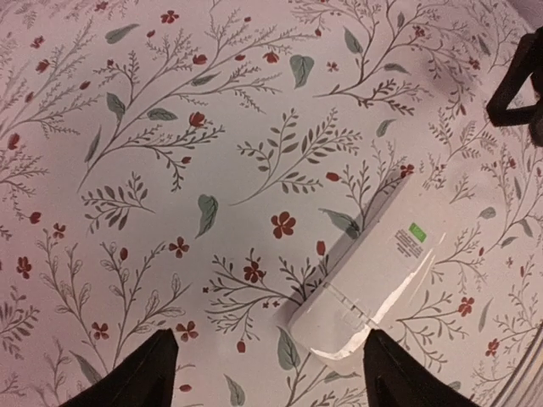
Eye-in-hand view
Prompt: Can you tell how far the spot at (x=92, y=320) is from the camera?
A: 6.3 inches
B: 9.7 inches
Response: A

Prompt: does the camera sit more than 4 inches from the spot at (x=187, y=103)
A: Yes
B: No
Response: A

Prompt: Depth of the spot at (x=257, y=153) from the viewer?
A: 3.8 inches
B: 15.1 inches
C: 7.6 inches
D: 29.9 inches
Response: C

